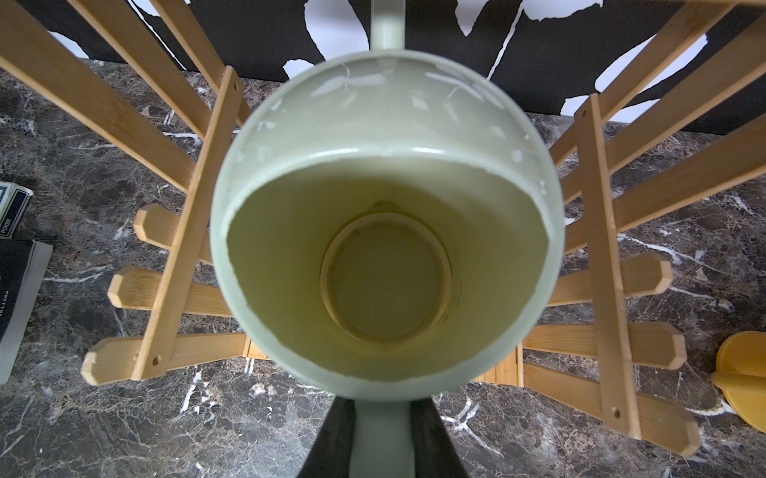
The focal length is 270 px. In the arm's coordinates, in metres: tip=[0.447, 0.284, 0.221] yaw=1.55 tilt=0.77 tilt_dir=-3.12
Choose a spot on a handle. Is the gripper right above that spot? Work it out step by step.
Handle: at (381, 449)
Where the gripper would land: (381, 398)
Offset right in the picture ≈ 0.001 m
Offset up in the picture ≈ -0.008 m
Picture right, in the arm's axes = (cos(yaw), sin(yaw)) = (cos(1.55), sin(1.55)) = (0.021, 1.000)
Picture up, in the arm's axes = (-sin(yaw), cos(yaw)) = (-1.000, 0.021)
Move = offset right × picture right + offset up × picture up = 0.001 × (0.021, 1.000) + (-0.008) × (-1.000, 0.021) = (0.008, 0.001) m
Goal = tip + move = (0.447, 0.284) + (0.008, 0.001) = (0.455, 0.285) m
Length of the move = √(0.008² + 0.001²) = 0.008 m
Lined up (within 0.02 m)? 0.008 < 0.02, so yes
